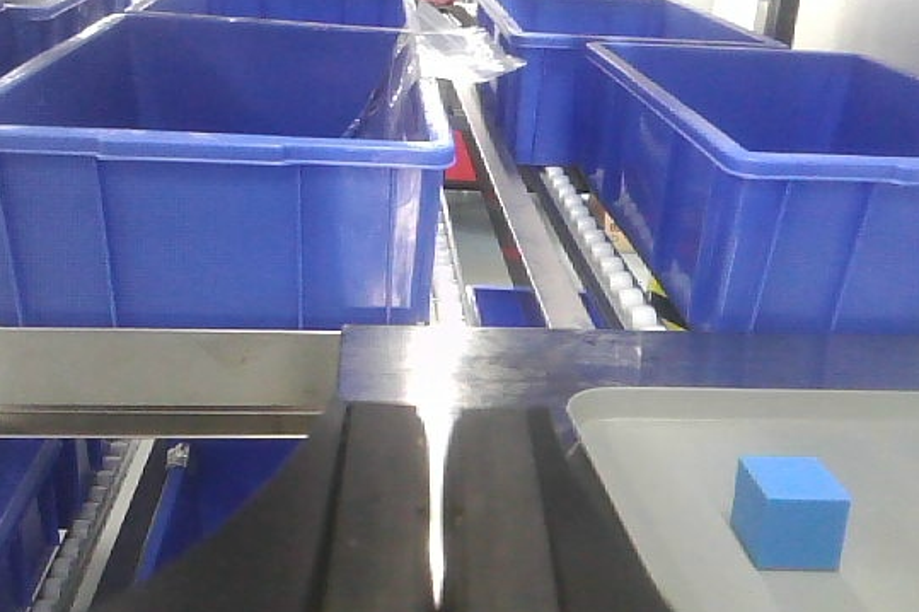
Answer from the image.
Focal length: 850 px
* **the blue block at (790,512) est. width:** 4.8 cm
* **viewer distance to the blue block at (790,512):** 34.8 cm
* **the tray at (657,461) z-depth:** 43.4 cm
